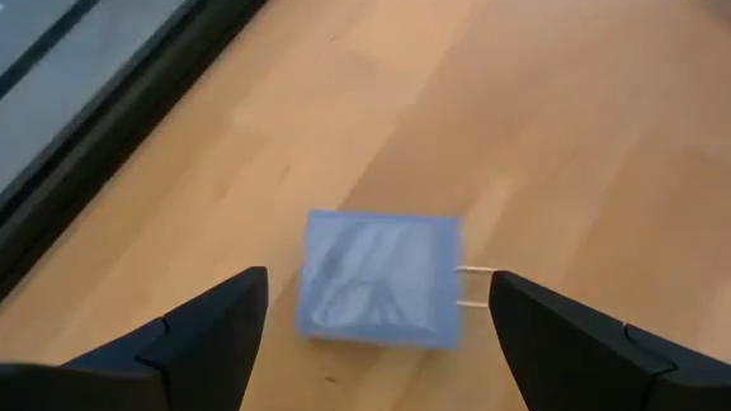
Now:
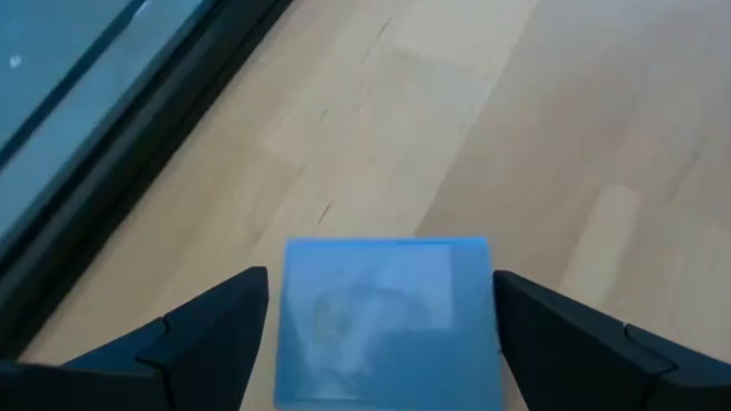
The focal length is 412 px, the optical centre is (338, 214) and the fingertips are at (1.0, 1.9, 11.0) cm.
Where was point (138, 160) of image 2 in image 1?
[130, 125]
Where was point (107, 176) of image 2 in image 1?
[102, 138]
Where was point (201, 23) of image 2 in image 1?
[190, 12]
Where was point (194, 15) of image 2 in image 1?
[185, 5]
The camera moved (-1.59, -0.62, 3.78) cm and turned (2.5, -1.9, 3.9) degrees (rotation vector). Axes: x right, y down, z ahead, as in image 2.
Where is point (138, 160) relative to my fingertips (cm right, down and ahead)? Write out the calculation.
Same point in image 1: (130, 125)
Lens distortion: small
With the camera's turn undone = (130, 125) rotated by (-2.5, 1.9, -3.9) degrees = (144, 158)
Parallax in x = 144 − 138 = 6 px, too small to triangulate
Estimated depth ≈ 15.4 cm
Right of the camera = (x − centre x) × depth / focal length = (138 − 338) × 15.4 / 412 = -7.5 cm
Down from the camera = (y − centre y) × depth / focal length = (160 − 214) × 15.4 / 412 = -2.0 cm
From the fingertips = (right, down, depth) − fingertips = (-7.5, -2.0, 15.4) − (1.0, 1.9, 11.0) = (-8.5, -3.9, 4.4) cm
Would closing now pinch that exact spot? no
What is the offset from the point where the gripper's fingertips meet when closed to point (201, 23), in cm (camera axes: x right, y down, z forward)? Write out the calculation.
Same point in image 1: (190, 12)
Lens distortion: small
With the camera's turn undone = (190, 12) rotated by (-2.5, 1.9, -3.9) degrees = (196, 46)
Parallax in y = 46 − 23 = 23 px
Pixels from centre = 46 − 214 = -168 px
Depth = (focal length × move down − pixels from centre × move ahead) / parallax = (412 × (-0.62) − (-168) × 3.78) / 23 = (-255.44 − (-635.04)) / 23 = 379.6 / 23 = 16.5 cm
Right of the camera = (x − centre x) × depth / focal length = (201 − 338) × 16.5 / 412 = -5.5 cm
Down from the camera = (y − centre y) × depth / focal length = (23 − 214) × 16.5 / 412 = -7.6 cm
From the fingertips = (right, down, depth) − fingertips = (-5.5, -7.6, 16.5) − (1.0, 1.9, 11.0) = (-6.5, -9.5, 5.5) cm
Would closing now pinch that exact spot? no
